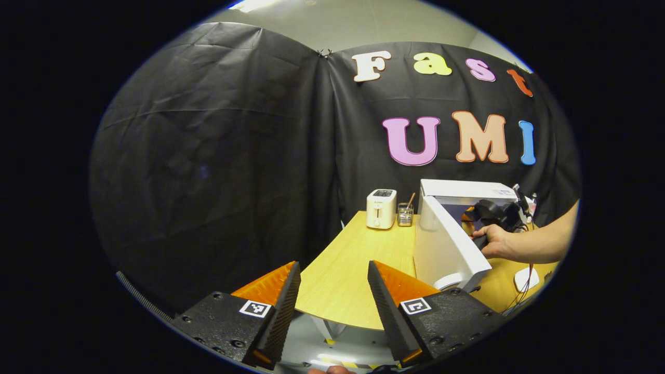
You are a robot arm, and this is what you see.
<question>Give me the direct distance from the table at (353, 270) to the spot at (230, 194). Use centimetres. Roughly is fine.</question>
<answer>45 cm</answer>
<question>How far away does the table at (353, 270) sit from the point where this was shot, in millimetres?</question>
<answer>426 mm</answer>
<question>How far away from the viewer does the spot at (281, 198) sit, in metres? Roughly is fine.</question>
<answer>0.61 m</answer>
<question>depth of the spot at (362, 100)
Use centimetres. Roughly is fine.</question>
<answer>83 cm</answer>
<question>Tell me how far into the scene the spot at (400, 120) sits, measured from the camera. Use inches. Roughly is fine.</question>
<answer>30 in</answer>
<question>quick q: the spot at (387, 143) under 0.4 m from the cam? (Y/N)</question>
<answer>N</answer>
